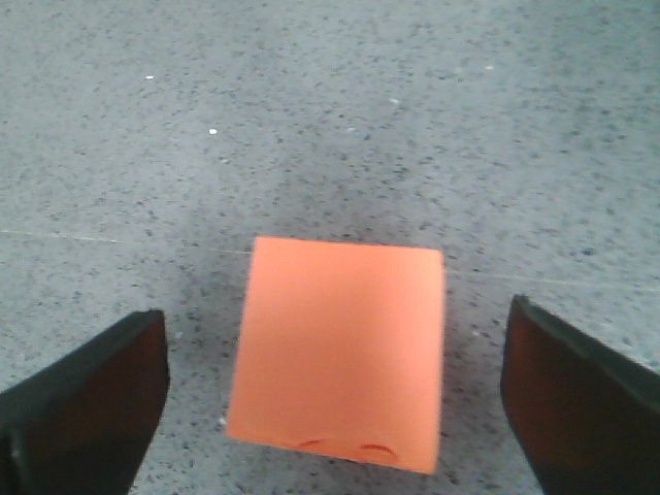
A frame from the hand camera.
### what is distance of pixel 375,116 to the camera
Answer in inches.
about 9.3 in

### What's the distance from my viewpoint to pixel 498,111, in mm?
about 222 mm

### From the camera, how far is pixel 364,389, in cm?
about 14.1 cm

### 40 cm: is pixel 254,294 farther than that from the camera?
nope

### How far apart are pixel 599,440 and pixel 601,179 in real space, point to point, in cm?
about 15.1 cm

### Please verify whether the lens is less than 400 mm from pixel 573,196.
yep

